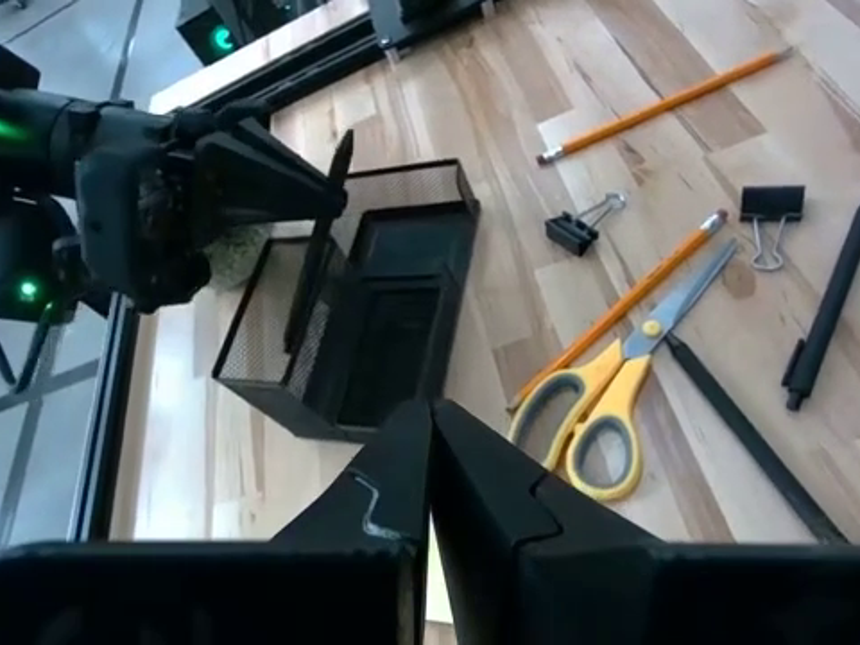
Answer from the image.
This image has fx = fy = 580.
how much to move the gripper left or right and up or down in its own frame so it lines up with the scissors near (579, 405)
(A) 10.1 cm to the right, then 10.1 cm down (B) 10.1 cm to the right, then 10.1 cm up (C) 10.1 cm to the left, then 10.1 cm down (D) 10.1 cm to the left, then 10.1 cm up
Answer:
(A) 10.1 cm to the right, then 10.1 cm down
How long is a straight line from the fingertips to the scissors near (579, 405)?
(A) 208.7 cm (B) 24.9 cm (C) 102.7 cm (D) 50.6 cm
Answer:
(B) 24.9 cm
